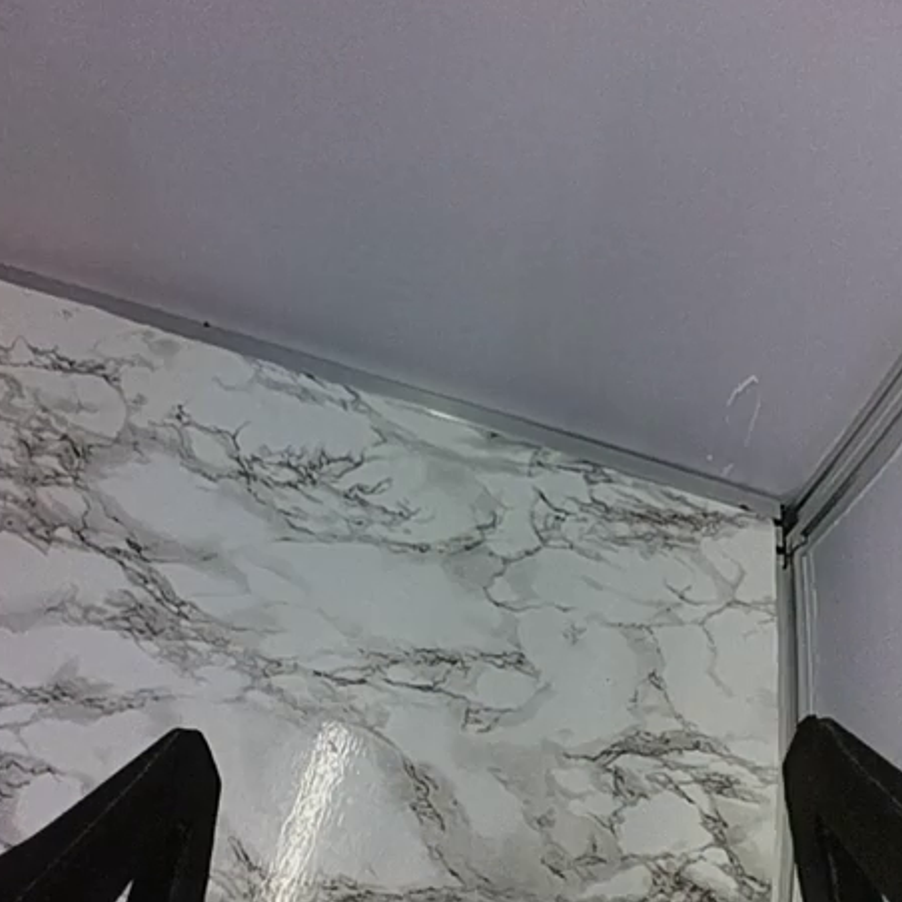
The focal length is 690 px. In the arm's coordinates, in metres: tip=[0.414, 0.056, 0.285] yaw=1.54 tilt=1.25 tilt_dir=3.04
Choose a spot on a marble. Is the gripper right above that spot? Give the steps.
Marble: pixel (467, 659)
Going straight down, the gripper lands: below the image
Gap right in the image ≈ 0.039 m
Gap up in the image ≈ 0.150 m
Image right, in the arm's axes = (cos(yaw), sin(yaw)) = (cos(1.54), sin(1.54)) = (0.031, 1.000)
Image up, in the arm's axes = (-sin(yaw), cos(yaw)) = (-1.000, 0.031)
Move = gap right · image right + gap up · image up = 0.039 · (0.031, 1.000) + 0.150 · (-1.000, 0.031) = (-0.149, 0.044) m
Goal = tip + move = (0.414, 0.056) + (-0.149, 0.044) = (0.265, 0.100) m
Length of the move = √((-0.149)² + 0.044²) = 0.155 m
Lined up (within 0.02 m)? 0.155 ≥ 0.02, so no
